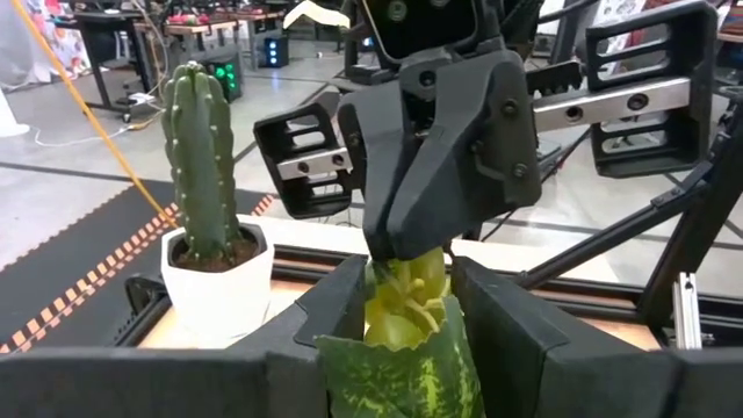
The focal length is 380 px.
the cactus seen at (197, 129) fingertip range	32.7 centimetres
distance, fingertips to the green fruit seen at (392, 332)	1.7 centimetres
